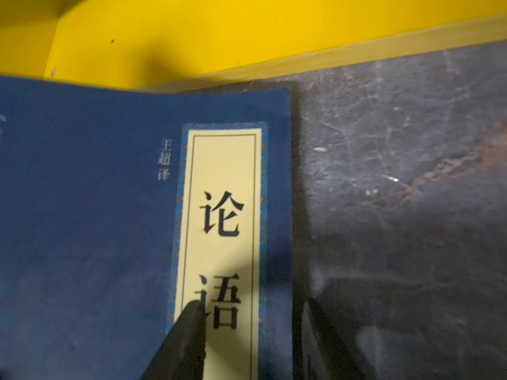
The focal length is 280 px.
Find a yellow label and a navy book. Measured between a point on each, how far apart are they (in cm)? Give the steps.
Yellow label: pixel (220, 226), depth ≈ 10.2 cm
Navy book: pixel (102, 205), depth ≈ 10.8 cm
Difference in the image plane ≈ 4.6 cm
Depth difference = 10.8 − 10.2 = 0.6 cm
Straight-line distance = √(difference in the image plane² + depth difference²) = √(4.6² + 0.6²) = 4.6 cm
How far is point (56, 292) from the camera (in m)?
0.10
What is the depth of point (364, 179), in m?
0.10
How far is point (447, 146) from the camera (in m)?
0.08
